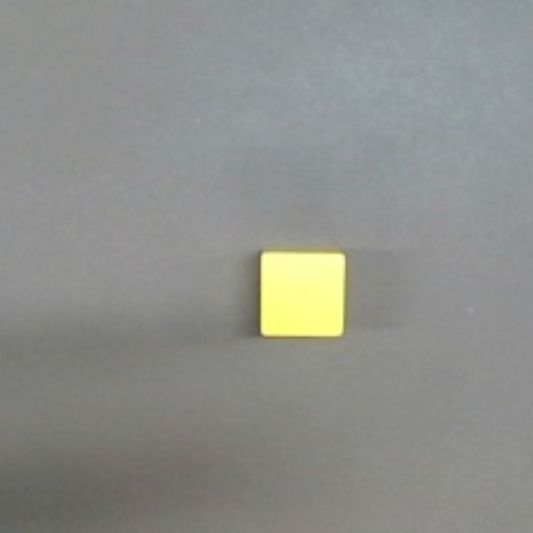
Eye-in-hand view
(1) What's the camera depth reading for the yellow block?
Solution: 52.6 centimetres
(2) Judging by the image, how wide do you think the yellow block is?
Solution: 4.9 centimetres
